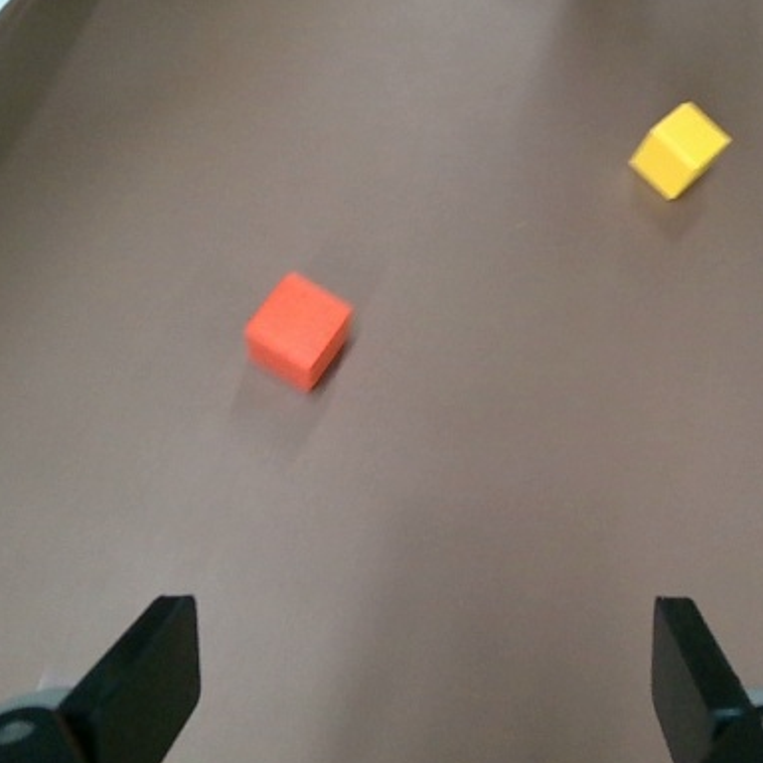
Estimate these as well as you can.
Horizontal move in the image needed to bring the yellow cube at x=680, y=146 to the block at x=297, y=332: left.
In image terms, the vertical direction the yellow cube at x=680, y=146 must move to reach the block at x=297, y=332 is down.
